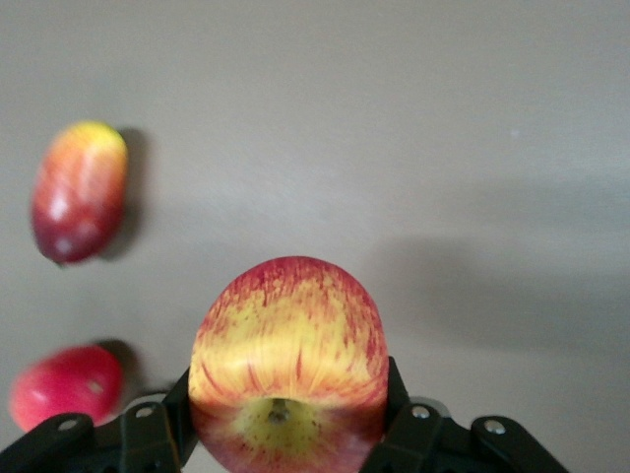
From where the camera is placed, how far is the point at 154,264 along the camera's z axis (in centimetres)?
33.4

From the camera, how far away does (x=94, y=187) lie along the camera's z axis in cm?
29.3

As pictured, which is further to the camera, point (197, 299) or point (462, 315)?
point (197, 299)

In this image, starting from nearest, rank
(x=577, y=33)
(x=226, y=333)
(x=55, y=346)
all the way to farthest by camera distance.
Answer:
(x=226, y=333)
(x=577, y=33)
(x=55, y=346)

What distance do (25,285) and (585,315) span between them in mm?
485

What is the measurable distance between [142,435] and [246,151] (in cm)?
23.9

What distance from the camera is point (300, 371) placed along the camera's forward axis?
0.10 m

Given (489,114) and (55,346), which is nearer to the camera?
(489,114)

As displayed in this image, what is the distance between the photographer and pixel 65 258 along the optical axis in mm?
303

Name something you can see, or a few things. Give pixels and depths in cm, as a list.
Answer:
- apple (287, 360): 10.4 cm

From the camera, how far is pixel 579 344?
256 millimetres

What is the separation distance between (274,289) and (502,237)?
0.20 m

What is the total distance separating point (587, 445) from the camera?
261 millimetres

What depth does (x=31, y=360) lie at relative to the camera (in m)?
0.38

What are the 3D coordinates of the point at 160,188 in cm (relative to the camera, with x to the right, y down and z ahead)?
(-13.5, -4.5, 32.6)

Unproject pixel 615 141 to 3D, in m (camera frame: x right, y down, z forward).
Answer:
(0.189, -0.063, 0.241)

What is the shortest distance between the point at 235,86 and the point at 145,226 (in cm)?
14.3

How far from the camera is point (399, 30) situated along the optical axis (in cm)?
26.7
